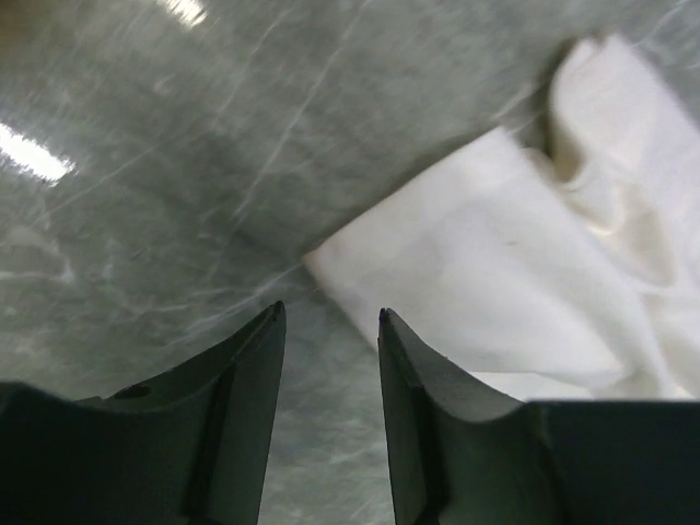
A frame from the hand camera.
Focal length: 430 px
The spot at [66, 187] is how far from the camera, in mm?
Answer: 131 mm
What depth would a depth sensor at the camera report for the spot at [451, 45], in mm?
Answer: 165 mm
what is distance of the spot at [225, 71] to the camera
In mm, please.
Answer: 137 mm
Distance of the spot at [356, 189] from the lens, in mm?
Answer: 172 mm
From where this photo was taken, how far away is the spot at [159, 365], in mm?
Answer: 167 mm
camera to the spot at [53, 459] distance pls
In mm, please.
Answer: 40 mm
